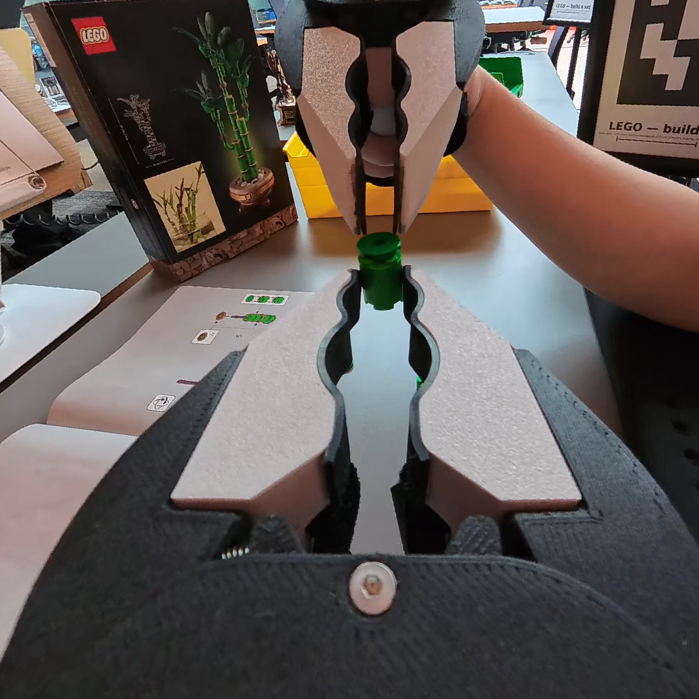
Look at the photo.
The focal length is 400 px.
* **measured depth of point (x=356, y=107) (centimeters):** 15
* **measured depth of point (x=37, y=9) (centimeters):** 32
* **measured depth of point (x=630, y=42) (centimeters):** 46
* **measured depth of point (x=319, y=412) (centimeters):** 8
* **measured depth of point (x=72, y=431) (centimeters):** 33
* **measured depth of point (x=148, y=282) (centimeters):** 49
